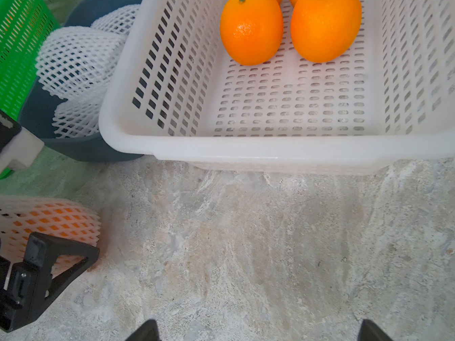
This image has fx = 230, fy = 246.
Going by the picture, should the blue bin at (x=88, y=149) be shifted left or right to make it more off-centre?

Left.

Of the left or right border of the picture, which does the orange at (x=327, y=13) sit away from?

Left.

If the robot kept only the left half of the image, would the orange at (x=327, y=13) still be visible?

No.

